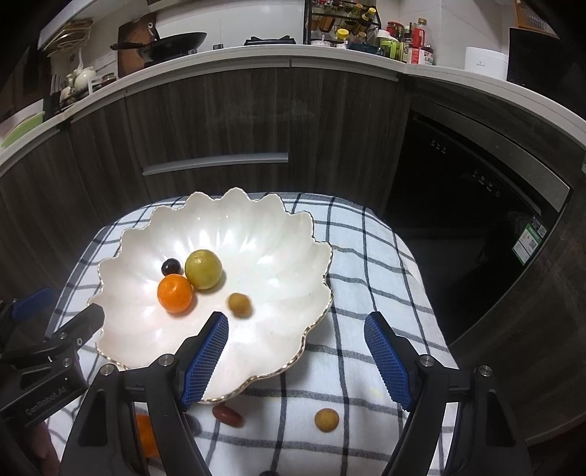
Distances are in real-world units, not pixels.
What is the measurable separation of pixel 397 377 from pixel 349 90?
76.2 cm

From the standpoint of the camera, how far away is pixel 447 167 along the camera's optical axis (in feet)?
1.50

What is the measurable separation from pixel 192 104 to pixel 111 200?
59.9cm

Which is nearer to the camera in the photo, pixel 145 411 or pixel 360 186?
pixel 145 411

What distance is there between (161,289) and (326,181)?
0.72 meters

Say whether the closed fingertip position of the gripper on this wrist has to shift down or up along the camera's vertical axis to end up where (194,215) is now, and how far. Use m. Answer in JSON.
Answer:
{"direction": "up", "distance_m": 0.092}

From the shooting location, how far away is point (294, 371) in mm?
202

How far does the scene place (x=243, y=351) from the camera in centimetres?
20.8

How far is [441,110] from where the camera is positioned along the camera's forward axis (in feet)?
1.36

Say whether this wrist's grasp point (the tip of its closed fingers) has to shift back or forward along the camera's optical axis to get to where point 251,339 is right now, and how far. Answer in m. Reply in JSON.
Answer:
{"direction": "forward", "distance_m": 0.089}

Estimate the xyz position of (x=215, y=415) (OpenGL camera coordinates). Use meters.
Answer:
(-0.073, -0.148, -0.156)

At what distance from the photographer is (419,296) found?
25.7 centimetres

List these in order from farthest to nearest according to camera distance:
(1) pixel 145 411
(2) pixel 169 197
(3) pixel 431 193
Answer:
(2) pixel 169 197, (3) pixel 431 193, (1) pixel 145 411

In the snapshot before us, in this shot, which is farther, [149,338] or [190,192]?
[190,192]

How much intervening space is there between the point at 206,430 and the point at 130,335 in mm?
131

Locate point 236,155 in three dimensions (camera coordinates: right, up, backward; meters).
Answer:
(-0.210, 0.337, -0.715)

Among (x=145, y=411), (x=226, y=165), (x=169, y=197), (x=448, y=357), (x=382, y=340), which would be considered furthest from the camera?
(x=169, y=197)

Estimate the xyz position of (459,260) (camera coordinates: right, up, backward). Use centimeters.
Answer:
(40.3, -1.9, -45.4)

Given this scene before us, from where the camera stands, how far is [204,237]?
31.2cm

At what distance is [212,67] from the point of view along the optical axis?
1.567 ft

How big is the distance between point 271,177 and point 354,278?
0.61 m

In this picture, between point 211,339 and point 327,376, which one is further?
point 327,376

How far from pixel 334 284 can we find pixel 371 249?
8.8 cm

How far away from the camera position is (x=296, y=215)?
0.921 feet

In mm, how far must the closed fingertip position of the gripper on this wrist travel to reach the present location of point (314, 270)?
109

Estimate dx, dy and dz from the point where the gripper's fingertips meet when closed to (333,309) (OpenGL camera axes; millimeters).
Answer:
(42, -29, -123)

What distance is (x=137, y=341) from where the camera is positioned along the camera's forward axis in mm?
189
